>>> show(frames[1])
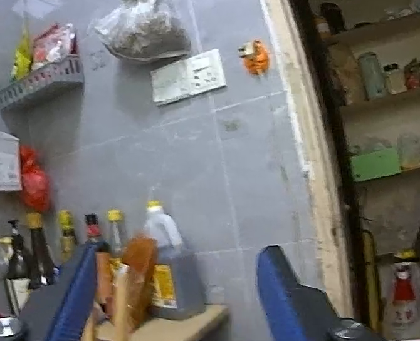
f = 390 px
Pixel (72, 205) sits 986 mm from the camera.
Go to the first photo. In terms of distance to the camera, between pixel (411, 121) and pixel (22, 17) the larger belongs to pixel (411, 121).
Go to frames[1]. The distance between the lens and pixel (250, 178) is 785 mm.
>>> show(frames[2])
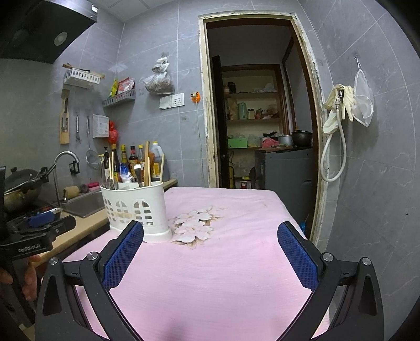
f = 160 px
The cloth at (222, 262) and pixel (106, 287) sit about 234 mm from each other.
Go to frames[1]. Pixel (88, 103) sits 953 mm from the camera.
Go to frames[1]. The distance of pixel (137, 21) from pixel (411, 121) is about 1591 mm.
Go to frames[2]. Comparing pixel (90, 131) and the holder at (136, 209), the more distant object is pixel (90, 131).
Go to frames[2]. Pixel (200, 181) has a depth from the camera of 999 mm.
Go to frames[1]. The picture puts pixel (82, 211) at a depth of 969 mm.
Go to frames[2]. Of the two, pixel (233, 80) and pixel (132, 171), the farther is pixel (233, 80).
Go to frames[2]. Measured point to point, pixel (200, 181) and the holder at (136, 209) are 697 mm apart.
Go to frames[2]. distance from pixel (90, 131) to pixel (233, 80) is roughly 1974 mm
